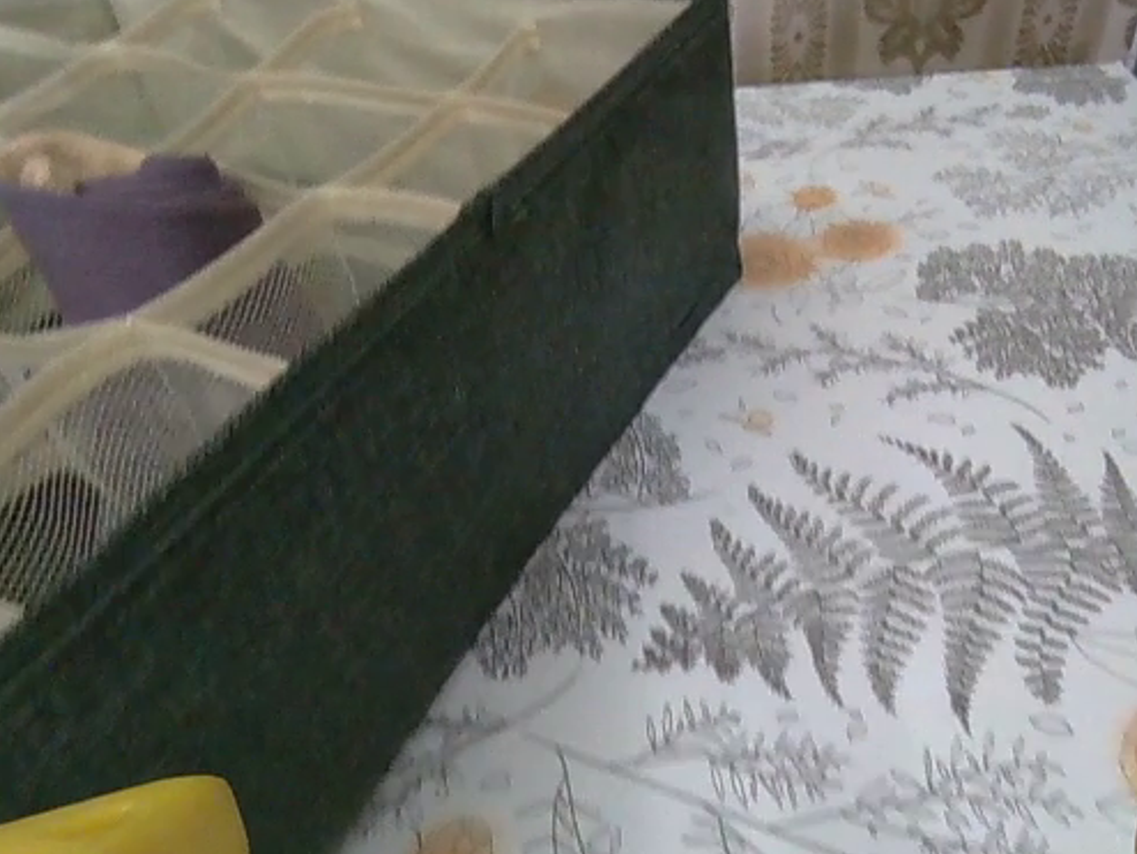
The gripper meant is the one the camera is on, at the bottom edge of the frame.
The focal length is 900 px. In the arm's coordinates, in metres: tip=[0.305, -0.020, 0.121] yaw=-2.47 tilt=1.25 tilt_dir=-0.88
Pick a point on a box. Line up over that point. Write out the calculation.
Box: pixel (256, 496)
Going straight down, the gripper lands: below the image
Offset right in the image: about -0.071 m
Offset up in the image: about 0.063 m
Image right, in the arm's axes = (cos(yaw), sin(yaw)) = (cos(-2.47), sin(-2.47)) = (-0.783, -0.622)
Image up, in the arm's axes = (-sin(yaw), cos(yaw)) = (0.622, -0.783)
Move = offset right * image right + offset up * image up = -0.071 * (-0.783, -0.622) + 0.063 * (0.622, -0.783) = (0.095, -0.005) m
Target = tip + move = (0.305, -0.020) + (0.095, -0.005) = (0.400, -0.025) m
Length of the move = sqrt(0.095^2 + (-0.005)^2) = 0.095 m
Lined up already (within 0.02 m)? 0.095 >= 0.02, so no
